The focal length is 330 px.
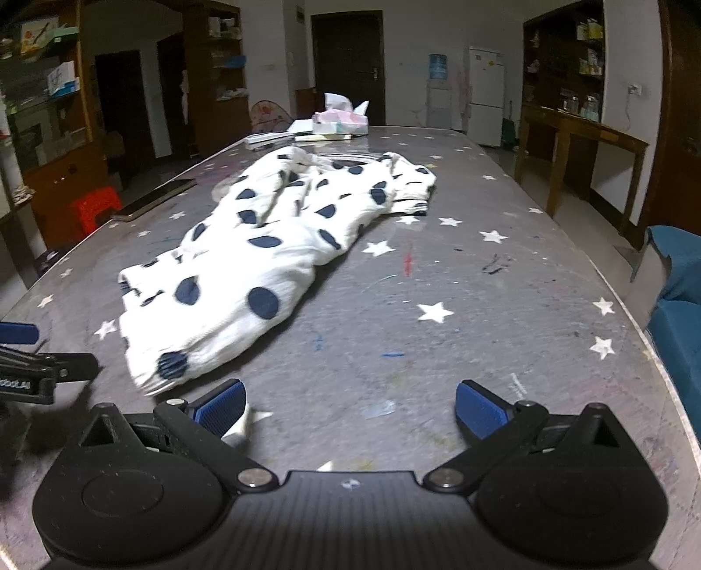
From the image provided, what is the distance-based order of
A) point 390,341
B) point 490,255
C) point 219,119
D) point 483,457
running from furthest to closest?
point 219,119, point 490,255, point 390,341, point 483,457

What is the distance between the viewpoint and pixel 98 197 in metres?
1.424

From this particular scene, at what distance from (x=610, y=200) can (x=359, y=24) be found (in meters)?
4.066

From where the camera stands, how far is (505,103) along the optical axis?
3.578 m

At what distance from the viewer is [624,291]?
1303 millimetres

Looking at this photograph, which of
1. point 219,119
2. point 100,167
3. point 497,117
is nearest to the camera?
point 100,167

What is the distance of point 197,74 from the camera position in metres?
2.747

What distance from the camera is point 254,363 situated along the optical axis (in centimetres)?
19.1

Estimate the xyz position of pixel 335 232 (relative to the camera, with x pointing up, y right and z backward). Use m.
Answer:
(0.061, -0.012, -0.276)

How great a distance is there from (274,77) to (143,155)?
2262mm

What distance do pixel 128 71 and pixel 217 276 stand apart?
17.557ft

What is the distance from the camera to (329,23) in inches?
136.68

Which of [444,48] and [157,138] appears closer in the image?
[444,48]

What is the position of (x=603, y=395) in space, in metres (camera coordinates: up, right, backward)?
(-0.058, 0.159, -0.152)

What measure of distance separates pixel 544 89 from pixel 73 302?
15.951ft

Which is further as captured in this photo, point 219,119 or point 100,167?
point 219,119

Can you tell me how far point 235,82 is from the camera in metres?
3.306

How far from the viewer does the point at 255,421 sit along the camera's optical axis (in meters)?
0.159

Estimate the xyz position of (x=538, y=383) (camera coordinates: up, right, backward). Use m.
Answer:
(-0.048, 0.113, -0.167)

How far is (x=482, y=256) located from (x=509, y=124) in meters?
4.713

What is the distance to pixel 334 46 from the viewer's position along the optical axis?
3.705 metres

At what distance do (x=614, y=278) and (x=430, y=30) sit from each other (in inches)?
165.68
